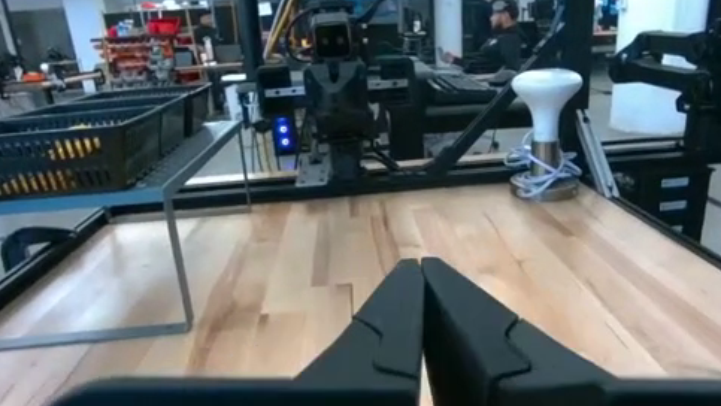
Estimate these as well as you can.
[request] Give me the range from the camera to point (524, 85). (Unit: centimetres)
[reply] 64.6
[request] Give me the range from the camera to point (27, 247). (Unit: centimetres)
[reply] 62.1
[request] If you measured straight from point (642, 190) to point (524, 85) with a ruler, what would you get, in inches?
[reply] 11.7
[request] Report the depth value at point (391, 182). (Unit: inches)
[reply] 30.0
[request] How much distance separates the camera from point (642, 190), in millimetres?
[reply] 765
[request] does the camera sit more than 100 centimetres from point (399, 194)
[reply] no
